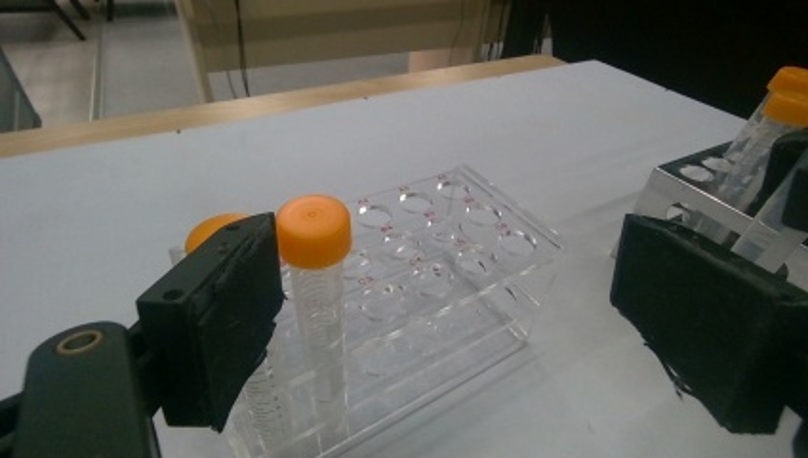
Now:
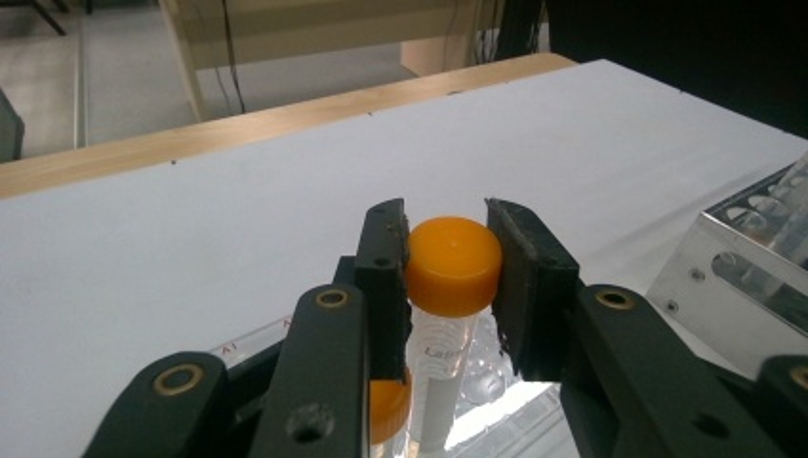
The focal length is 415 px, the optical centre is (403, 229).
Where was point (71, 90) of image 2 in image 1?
[88, 91]
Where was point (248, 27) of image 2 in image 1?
[260, 33]
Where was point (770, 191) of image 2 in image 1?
[724, 155]
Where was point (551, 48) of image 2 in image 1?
[554, 60]
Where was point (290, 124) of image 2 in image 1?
[291, 107]
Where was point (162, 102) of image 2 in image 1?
[175, 104]
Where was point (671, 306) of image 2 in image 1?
hidden
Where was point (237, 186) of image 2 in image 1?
[236, 152]
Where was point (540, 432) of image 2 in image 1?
[498, 359]
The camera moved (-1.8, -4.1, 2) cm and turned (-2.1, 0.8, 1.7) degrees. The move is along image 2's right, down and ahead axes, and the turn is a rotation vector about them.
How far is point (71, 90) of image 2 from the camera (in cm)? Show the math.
Match in image 1: (88, 91)
Lens distortion: small
Without the rotation = (88, 91) rotated by (2.1, -0.8, -1.7) degrees = (70, 82)
Disparity in y = 82 − 90 = -8 px, too small to triangulate
Depth by eye ≈ 204.6 cm
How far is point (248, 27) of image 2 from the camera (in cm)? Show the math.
Match in image 1: (260, 33)
Lens distortion: small
Without the rotation = (260, 33) rotated by (2.1, -0.8, -1.7) degrees = (245, 18)
Disparity in y = 18 − 27 = -9 px, too small to triangulate
Depth by eye ≈ 138.5 cm
